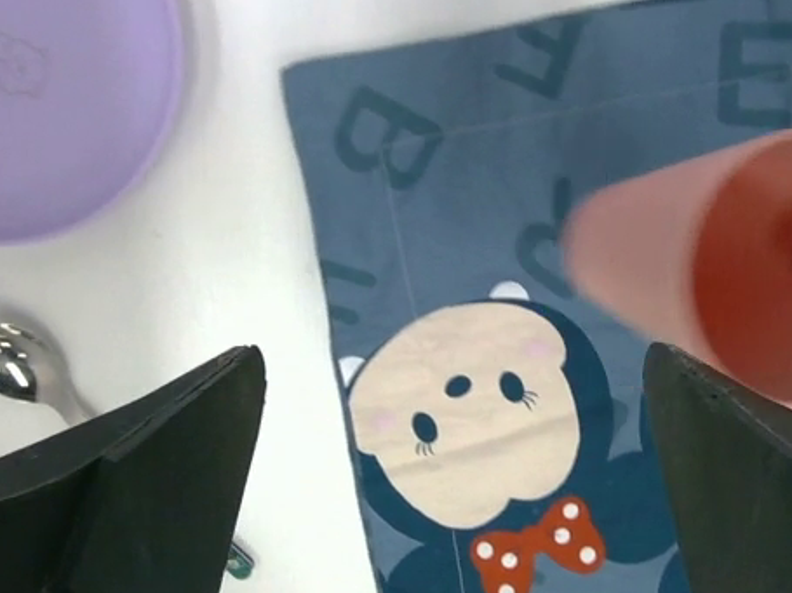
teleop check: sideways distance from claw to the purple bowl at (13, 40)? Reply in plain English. My estimate is 24.2 centimetres to the left.
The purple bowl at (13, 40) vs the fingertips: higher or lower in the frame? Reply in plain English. The purple bowl at (13, 40) is higher in the frame.
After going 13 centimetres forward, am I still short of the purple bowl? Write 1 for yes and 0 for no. 1
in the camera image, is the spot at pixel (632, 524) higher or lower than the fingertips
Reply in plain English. In the camera image, the spot at pixel (632, 524) appears lower than the fingertips.
